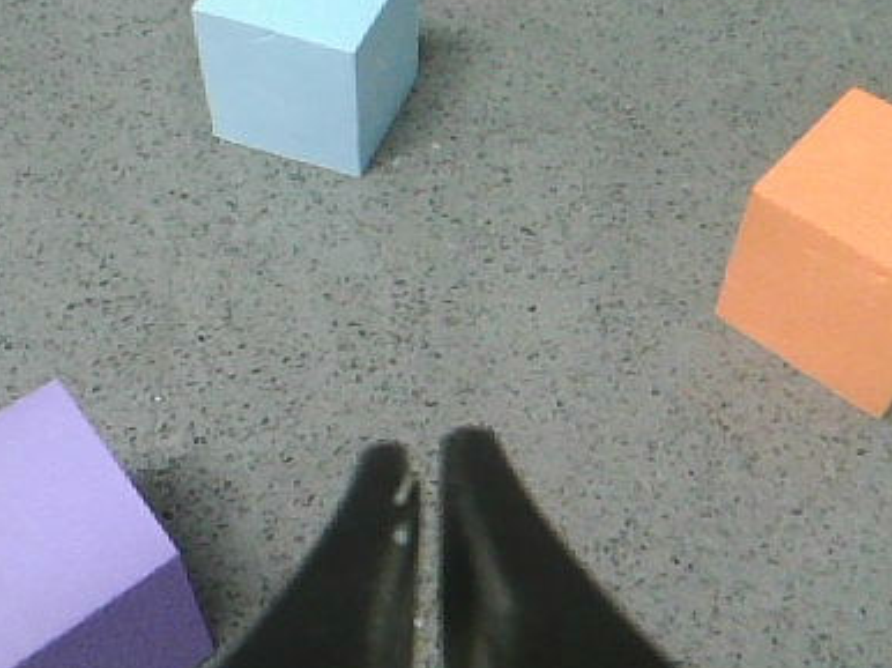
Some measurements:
With pixel x increasing to the right, is the image centre's x minus the blue block at (306, 21)'s x-coordinate positive or negative? Answer: positive
To slide the orange cube at (876, 223) toward the centre of the photo, which side of it should you push on, right or left? Answer: right
Looking through the back of a transparency of this image, is the blue block at (306, 21) on the right or left of the purple cube at (12, 574)? Answer: left
For the blue block at (306, 21) and the purple cube at (12, 574) to be equally far from the camera by moving only the purple cube at (12, 574), should the purple cube at (12, 574) go away from the camera or toward the camera? Answer: away from the camera
Suppose the orange cube at (876, 223) gets nudged to the right in the picture; would it end up more centred? Answer: no
